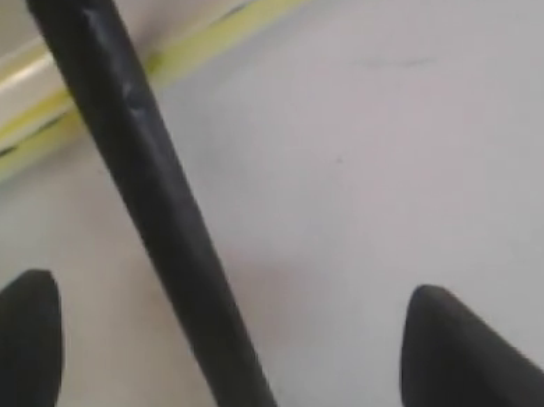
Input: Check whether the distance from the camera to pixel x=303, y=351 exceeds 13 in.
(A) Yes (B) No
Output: B
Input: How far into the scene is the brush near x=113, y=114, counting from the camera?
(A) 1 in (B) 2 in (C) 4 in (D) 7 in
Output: C
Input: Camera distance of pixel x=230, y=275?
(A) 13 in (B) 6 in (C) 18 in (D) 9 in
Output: B
